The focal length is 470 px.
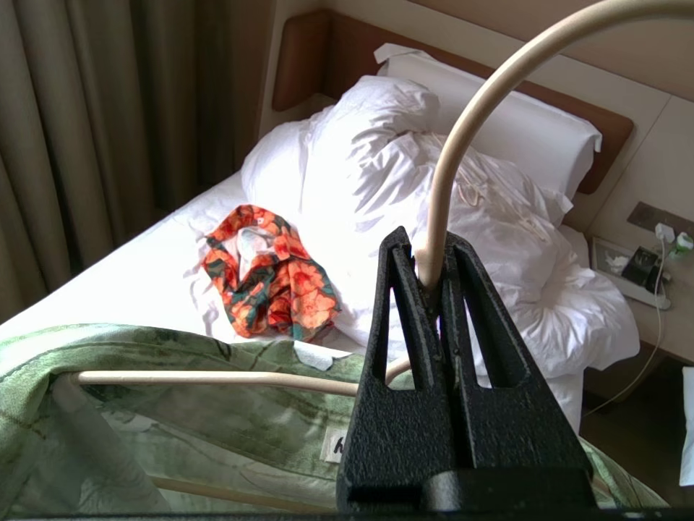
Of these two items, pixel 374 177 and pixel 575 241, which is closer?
pixel 374 177

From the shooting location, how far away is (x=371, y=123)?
109.6 centimetres

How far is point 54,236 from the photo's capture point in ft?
5.70

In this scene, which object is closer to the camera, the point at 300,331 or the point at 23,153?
the point at 300,331

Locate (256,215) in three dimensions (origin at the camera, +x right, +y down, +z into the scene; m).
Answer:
(-0.233, -0.116, 1.246)

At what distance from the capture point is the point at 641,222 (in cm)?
164.1

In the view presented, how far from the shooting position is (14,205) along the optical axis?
1.60m

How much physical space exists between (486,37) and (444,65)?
0.19 m

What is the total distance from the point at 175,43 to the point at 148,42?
9.6 centimetres

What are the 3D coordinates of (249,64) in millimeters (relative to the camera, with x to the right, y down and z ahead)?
(-408, -831, 2026)

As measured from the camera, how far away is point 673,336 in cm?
145.1

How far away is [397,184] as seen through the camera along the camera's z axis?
1047 mm

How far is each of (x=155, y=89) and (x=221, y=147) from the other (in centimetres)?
40.3

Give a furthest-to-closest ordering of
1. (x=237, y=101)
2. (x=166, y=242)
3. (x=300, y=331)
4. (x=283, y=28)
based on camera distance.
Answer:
(x=237, y=101) → (x=283, y=28) → (x=166, y=242) → (x=300, y=331)

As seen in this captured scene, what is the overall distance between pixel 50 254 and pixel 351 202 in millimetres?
1271

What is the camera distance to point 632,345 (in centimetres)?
123.3

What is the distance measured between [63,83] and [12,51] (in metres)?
0.15

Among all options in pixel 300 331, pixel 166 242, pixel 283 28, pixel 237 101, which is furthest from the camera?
pixel 237 101

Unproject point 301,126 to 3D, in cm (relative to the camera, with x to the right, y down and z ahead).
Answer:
(-13.0, -39.0, 137.6)

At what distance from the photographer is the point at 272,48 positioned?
153.1cm

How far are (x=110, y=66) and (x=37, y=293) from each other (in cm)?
84.8

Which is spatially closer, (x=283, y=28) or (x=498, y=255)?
(x=498, y=255)

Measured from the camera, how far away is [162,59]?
185.2 centimetres
